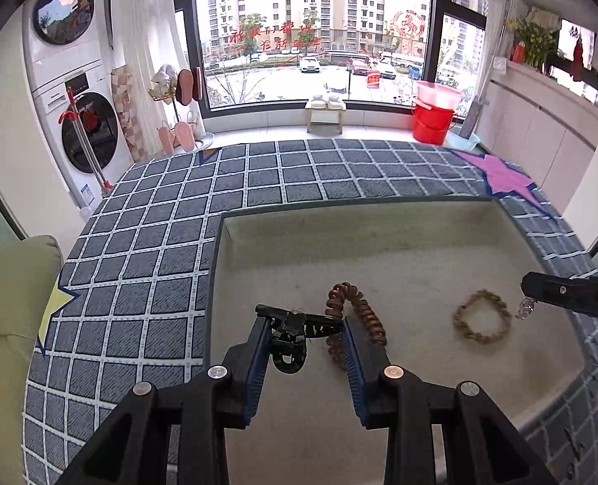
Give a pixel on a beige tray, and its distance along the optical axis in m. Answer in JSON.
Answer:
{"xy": [387, 241], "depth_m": 0.220}

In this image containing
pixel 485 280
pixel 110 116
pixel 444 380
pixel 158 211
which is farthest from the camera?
pixel 110 116

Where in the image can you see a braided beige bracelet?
(482, 317)

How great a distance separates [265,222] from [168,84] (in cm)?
163.1

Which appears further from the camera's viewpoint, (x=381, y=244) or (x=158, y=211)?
(x=158, y=211)

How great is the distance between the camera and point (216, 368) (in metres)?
0.075

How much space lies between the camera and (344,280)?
0.194 m

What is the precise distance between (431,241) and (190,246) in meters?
0.230

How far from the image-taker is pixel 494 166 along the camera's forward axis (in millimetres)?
349

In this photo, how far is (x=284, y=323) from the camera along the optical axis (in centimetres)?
11.3

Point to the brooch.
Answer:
[526,309]

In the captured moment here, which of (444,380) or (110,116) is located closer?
(444,380)

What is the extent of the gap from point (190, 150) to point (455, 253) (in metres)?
1.728

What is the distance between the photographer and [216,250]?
0.182 m

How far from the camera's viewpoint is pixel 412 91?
1.628 meters

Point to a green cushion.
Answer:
(10, 290)

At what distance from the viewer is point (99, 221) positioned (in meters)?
0.268

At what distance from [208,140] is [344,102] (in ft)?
3.404

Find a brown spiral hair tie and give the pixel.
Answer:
(357, 305)

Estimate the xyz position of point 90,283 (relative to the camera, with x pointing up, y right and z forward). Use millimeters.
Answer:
(-39, -220, 201)

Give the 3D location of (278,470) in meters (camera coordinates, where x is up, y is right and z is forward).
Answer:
(-0.131, -0.013, 0.103)

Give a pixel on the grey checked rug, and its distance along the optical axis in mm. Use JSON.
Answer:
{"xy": [171, 232], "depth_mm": 245}

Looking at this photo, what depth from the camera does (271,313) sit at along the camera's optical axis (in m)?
0.116
